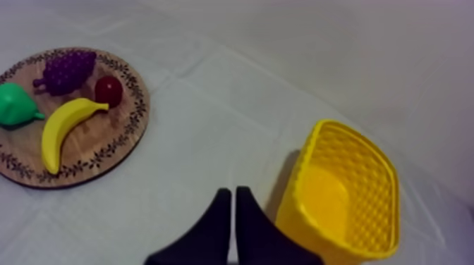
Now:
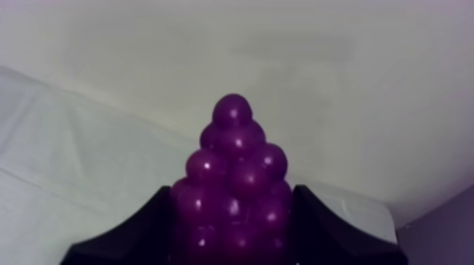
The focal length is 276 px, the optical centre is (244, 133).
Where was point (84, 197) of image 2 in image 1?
[258, 120]
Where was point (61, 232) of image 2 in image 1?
[237, 137]
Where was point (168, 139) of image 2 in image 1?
[319, 104]
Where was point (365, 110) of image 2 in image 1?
[460, 101]
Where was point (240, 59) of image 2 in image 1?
[383, 48]
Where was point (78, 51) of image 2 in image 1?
[264, 22]
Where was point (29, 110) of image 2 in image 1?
[210, 55]
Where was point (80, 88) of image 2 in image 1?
[255, 52]
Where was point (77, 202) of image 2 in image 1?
[253, 122]
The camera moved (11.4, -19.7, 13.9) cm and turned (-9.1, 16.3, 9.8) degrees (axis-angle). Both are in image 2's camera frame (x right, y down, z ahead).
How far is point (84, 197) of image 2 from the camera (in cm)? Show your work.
In image 1: (258, 120)
Lens distortion: too large to triangulate
Depth ≈ 36.1 cm
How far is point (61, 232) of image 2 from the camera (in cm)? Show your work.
In image 1: (237, 137)
Lens distortion: too large to triangulate
Depth ≈ 31.2 cm
